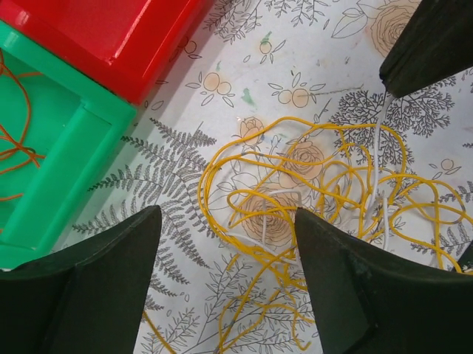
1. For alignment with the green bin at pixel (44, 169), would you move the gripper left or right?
left
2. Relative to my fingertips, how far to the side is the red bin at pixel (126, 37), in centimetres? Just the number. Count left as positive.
+5.6
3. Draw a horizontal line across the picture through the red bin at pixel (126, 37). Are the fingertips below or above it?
below
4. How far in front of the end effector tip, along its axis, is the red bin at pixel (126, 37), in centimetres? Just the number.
7.9
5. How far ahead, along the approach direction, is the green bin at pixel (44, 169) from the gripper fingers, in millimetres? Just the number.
25
